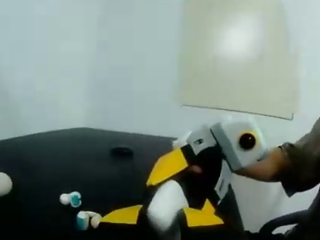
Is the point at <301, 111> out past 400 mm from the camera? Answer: yes
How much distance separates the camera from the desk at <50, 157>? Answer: It's roughly 296 mm from the lens.
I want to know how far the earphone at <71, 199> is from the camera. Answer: I'd estimate 148 mm.
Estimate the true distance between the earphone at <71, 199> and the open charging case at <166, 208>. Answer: It's about 114 mm.
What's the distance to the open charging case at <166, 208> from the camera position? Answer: The depth is 106 mm.
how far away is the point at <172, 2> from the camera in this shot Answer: Around 712 mm.
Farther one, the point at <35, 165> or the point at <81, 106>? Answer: The point at <81, 106> is the more distant one.
